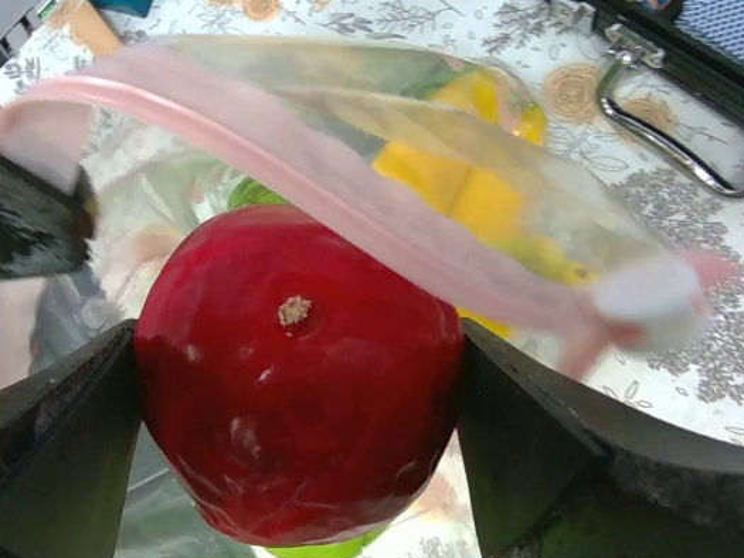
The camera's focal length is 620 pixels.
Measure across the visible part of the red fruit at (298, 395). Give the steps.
Physical size ≈ 6.5 cm
Opposite edges: (148, 299), (429, 478)
Apparent size = √((429 - 148)² + (478 - 299)²) = 333 px
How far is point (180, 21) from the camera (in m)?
0.496
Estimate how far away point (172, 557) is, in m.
0.401
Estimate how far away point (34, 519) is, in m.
0.085
